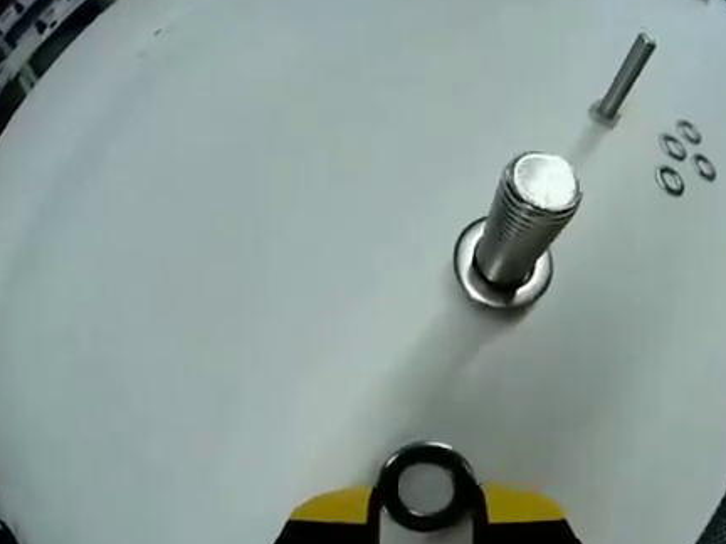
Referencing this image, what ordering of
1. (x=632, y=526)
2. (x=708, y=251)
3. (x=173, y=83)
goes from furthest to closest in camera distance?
(x=173, y=83)
(x=708, y=251)
(x=632, y=526)

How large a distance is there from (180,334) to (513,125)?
19.0cm

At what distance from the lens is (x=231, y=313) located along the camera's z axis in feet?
0.495

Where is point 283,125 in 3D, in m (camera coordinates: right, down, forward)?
(-0.045, -0.081, 0.181)

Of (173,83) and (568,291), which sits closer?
(568,291)

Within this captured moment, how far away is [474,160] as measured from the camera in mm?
154

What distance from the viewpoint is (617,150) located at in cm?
14.5

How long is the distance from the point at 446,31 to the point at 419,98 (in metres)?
0.074

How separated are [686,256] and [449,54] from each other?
172mm

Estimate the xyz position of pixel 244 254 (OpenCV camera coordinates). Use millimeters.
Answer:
(-55, -9, 159)

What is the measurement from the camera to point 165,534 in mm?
124

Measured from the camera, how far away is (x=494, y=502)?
76mm

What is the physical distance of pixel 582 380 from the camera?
0.379 ft

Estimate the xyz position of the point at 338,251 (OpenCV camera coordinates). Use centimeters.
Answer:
(-1.0, -0.9, 15.0)

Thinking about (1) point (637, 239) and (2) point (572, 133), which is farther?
(2) point (572, 133)

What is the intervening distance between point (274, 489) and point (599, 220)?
0.184 meters

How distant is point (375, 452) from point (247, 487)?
60 millimetres

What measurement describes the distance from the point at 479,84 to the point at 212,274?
0.167 meters

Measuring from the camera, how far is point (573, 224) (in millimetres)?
136

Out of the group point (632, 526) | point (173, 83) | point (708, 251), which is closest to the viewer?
point (632, 526)

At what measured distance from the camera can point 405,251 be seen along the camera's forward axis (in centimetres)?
14.5

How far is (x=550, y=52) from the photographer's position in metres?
0.175
